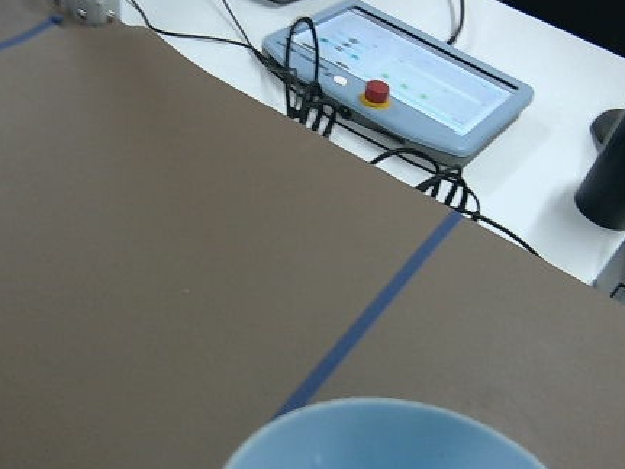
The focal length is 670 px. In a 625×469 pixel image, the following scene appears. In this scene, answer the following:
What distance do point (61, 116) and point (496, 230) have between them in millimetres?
432

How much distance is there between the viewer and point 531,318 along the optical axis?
47.0cm

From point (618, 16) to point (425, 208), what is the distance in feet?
2.444

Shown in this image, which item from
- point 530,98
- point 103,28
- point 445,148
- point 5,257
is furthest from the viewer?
point 530,98

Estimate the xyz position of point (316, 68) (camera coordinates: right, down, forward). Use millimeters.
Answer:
(5, -194, 786)

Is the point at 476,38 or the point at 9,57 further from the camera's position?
the point at 476,38

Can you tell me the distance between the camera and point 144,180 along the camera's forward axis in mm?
497

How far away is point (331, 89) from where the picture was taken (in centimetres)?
77.4

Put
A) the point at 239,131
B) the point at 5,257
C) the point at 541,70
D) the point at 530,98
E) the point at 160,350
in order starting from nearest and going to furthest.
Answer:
the point at 160,350 < the point at 5,257 < the point at 239,131 < the point at 530,98 < the point at 541,70

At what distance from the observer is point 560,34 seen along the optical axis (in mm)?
1071

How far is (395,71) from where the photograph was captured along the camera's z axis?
83.1 cm

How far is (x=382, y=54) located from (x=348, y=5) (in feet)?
0.412

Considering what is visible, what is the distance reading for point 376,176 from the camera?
1.813ft

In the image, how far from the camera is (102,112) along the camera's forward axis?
543mm

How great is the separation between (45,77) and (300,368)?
0.340 m

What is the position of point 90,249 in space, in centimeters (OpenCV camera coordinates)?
(-14.6, 1.0, 44.1)

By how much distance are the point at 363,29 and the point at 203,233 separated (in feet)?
1.714

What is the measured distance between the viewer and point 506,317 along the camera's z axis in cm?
46.7

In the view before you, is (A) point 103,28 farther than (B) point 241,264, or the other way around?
(A) point 103,28

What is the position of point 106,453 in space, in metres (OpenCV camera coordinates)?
(-0.106, 0.113, 0.346)

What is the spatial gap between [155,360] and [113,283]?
64mm

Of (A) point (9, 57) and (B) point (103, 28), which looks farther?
(B) point (103, 28)

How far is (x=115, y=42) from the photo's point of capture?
2.030ft
